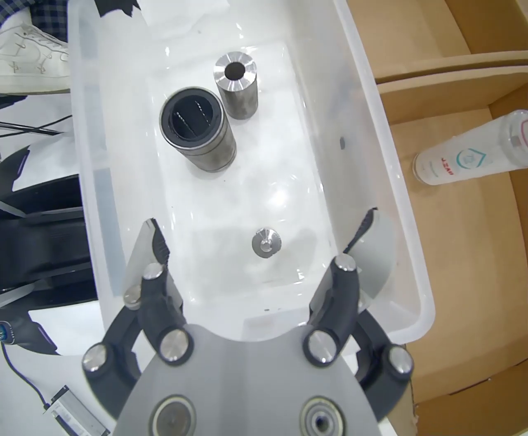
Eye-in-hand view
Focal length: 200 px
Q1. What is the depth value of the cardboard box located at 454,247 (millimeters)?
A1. 199

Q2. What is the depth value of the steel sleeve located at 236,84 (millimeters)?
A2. 165

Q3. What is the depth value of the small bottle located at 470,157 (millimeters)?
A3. 141

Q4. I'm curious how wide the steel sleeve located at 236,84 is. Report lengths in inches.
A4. 1.4

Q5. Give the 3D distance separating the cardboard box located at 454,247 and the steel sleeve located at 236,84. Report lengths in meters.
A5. 0.275

